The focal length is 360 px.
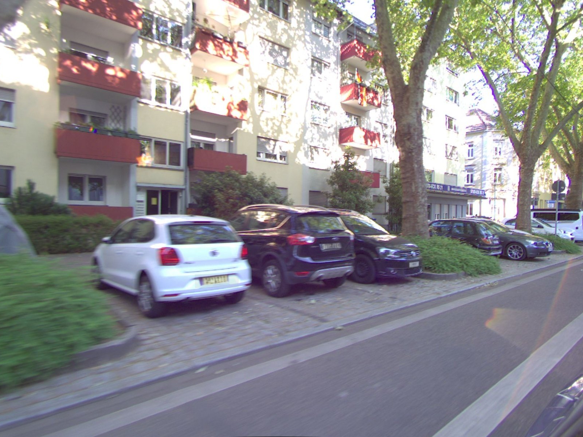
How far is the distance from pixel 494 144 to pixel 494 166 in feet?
9.14

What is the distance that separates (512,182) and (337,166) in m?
38.0

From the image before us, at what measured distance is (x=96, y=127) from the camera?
1392cm

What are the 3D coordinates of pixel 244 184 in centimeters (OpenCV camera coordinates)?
(-205, -141, 1570)

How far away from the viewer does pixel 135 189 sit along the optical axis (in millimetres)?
16055

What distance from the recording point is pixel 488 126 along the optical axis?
48.3 meters

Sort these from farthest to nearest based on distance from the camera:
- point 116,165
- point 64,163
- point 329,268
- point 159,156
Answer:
1. point 159,156
2. point 116,165
3. point 64,163
4. point 329,268

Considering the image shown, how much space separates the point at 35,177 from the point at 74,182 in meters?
7.52

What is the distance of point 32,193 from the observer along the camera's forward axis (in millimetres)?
11043

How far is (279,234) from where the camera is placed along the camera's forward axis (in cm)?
668

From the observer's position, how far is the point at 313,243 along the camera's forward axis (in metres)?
6.47

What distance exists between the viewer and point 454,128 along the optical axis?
37.2 meters

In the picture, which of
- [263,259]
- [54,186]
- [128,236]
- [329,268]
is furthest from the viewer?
[54,186]

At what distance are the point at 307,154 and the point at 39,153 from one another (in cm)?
1444

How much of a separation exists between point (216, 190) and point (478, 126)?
4605 centimetres

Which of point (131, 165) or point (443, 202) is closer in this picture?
point (131, 165)

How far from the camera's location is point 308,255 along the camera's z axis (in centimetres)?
639

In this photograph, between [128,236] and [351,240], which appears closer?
[128,236]

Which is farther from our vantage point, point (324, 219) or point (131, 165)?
point (131, 165)

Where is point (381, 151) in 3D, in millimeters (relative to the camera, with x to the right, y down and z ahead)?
(7008, -5043, 28489)

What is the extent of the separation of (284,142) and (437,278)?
14.8 meters

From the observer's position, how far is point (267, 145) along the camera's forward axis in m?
21.0

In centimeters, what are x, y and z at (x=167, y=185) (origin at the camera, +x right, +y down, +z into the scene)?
(-582, -150, 1672)
